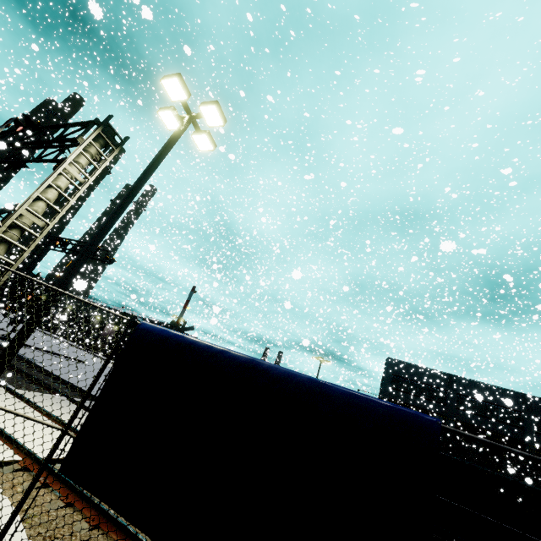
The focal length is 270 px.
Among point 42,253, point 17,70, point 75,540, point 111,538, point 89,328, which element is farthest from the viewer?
point 89,328

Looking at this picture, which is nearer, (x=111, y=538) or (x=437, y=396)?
(x=111, y=538)

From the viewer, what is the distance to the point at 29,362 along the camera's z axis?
15680 millimetres

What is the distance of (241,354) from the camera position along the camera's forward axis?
3.42 metres

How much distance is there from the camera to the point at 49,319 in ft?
179

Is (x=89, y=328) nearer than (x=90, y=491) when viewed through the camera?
No

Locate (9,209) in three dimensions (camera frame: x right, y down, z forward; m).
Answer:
(-6.67, -1.57, 6.91)

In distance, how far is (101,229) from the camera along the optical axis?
268 inches

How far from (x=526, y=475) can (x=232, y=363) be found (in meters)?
46.0

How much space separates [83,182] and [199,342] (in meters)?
8.21

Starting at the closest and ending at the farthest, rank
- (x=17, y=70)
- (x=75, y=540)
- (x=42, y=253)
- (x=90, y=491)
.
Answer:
(x=90, y=491), (x=75, y=540), (x=17, y=70), (x=42, y=253)

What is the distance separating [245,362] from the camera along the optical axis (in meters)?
3.32

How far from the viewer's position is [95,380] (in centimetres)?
384

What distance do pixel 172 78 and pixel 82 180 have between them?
4.32m

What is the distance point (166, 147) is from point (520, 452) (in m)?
9.45

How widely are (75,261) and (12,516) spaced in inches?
187

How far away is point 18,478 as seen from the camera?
195 inches

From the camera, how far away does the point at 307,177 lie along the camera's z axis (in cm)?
668

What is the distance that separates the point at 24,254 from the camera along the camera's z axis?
7520 mm

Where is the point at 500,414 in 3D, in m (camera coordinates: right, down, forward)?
(29.11, 18.28, 34.31)

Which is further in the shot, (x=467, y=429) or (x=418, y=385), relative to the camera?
(x=418, y=385)

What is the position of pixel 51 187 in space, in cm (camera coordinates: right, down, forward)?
(-659, -250, 812)

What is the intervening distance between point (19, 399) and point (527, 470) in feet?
145
